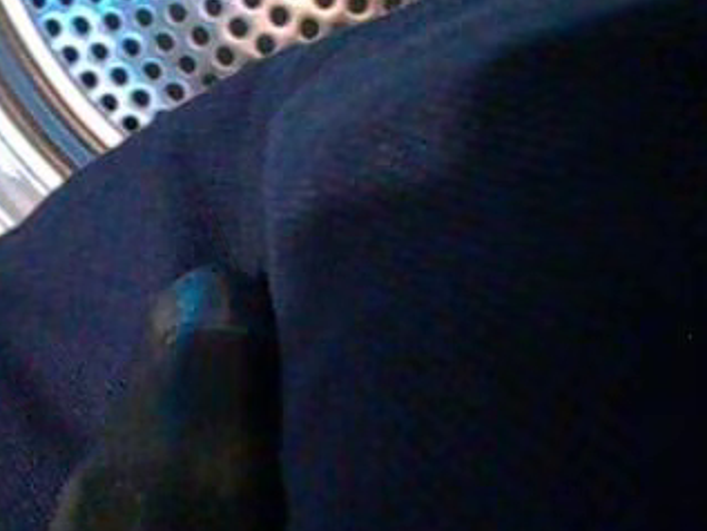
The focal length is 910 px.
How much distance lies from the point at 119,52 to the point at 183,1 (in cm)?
3.6

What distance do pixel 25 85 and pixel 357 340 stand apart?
1.177ft

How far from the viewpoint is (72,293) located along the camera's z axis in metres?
0.099

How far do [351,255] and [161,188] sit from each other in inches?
1.65

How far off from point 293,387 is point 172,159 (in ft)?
0.146

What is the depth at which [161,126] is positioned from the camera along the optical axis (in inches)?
4.24

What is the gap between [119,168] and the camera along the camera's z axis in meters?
0.106

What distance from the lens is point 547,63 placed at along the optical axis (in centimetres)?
6.6

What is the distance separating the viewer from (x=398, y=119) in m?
0.069

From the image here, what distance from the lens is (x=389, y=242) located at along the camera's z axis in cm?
6.6

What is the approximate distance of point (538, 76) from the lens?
0.066 m

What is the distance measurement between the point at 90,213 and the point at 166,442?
0.048 meters

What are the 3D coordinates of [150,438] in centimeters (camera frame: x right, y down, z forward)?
(-1.5, 1.3, 6.4)

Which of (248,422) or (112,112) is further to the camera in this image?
(112,112)

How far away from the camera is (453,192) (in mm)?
64

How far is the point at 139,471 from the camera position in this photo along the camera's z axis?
62 mm

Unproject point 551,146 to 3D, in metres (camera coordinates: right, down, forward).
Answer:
(0.013, -0.008, 0.063)

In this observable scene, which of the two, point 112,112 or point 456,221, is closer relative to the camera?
point 456,221

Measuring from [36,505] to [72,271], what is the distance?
2.8cm

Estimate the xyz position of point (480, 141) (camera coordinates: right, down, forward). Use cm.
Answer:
(0.9, -0.9, 6.5)
